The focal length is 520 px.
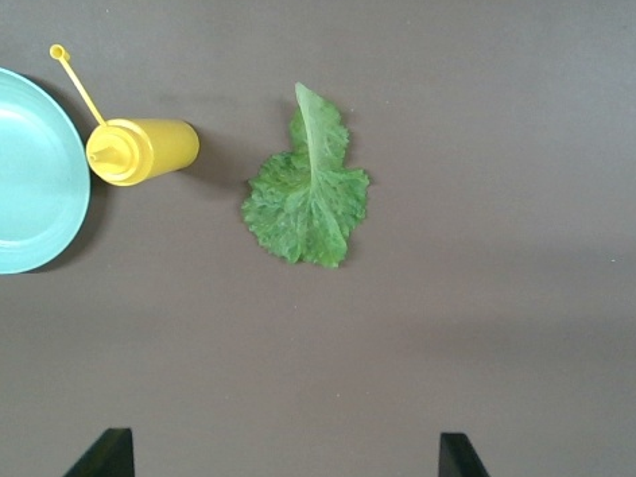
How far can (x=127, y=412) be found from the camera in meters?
0.574

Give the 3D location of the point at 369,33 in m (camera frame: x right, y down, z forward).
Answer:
(0.048, -0.189, 0.482)

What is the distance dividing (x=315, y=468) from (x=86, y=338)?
11.41 inches

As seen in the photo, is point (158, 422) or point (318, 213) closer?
point (318, 213)

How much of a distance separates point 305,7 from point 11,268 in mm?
381

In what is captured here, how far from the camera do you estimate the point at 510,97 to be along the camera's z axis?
489mm

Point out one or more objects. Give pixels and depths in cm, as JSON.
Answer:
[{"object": "green lettuce leaf", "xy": [309, 192], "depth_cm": 49.6}, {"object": "yellow squeeze bottle", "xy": [143, 151], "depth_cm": 37.4}]

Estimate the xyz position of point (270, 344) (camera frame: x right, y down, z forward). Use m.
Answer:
(-0.050, 0.112, 0.550)

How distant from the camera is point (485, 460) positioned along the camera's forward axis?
22.47 inches

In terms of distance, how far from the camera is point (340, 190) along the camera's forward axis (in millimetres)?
505

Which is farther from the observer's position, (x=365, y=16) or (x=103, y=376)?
(x=103, y=376)

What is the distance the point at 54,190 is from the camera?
51.5cm

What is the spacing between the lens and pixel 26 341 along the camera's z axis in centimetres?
56.1

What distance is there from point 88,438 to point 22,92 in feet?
1.229

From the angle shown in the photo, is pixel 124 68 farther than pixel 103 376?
No

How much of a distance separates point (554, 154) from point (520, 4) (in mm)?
140

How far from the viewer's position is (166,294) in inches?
21.38

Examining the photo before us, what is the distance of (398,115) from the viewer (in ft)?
1.629
